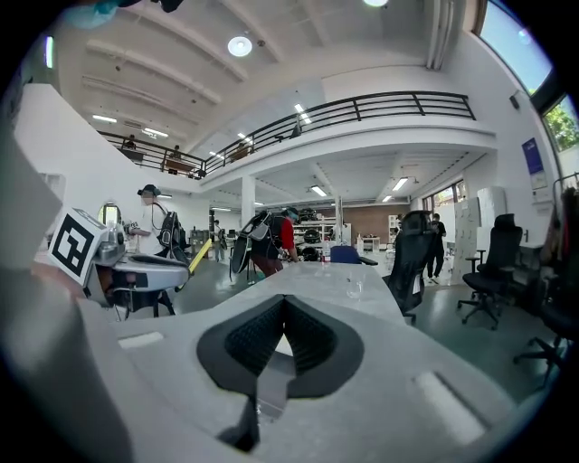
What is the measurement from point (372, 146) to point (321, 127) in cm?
120.5

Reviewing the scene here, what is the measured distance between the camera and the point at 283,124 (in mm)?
2961

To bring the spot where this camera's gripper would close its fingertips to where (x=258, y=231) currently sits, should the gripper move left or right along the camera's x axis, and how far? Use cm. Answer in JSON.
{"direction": "left", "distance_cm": 31.3}

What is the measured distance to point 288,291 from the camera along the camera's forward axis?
646mm

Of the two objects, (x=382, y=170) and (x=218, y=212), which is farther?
(x=218, y=212)

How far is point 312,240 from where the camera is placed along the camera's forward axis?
99.25 inches

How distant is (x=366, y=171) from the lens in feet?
10.580

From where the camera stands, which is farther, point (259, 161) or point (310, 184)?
point (310, 184)

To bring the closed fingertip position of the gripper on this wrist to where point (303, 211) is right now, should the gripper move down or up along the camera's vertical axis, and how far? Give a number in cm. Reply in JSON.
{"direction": "up", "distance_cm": 39.4}

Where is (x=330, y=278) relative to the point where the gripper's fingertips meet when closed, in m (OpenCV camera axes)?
(0.268, 0.251, 0.678)

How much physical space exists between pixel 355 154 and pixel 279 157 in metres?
1.511

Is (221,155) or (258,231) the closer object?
(258,231)

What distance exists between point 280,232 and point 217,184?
3.335m

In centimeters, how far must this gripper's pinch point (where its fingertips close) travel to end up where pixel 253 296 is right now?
57.0

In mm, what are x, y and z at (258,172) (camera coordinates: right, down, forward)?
(-677, -1309, 2984)

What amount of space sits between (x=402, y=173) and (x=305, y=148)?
2964mm

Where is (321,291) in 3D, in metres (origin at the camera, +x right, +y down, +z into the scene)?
(0.167, 0.308, 0.627)

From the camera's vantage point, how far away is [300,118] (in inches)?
103.84

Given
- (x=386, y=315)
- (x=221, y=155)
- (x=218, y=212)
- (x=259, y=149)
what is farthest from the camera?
(x=218, y=212)

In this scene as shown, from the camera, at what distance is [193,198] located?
496.1 centimetres

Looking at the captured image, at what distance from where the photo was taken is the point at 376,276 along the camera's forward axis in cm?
74.2

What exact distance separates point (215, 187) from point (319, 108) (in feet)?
11.845

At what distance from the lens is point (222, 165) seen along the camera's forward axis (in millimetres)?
4111

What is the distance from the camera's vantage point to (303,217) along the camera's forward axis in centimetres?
255.8

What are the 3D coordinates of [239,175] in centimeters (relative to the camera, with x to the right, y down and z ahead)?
(-123.9, -136.4, 327.4)

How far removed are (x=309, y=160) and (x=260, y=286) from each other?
8.158 ft

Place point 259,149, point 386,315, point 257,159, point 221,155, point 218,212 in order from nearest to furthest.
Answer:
point 386,315
point 257,159
point 259,149
point 221,155
point 218,212
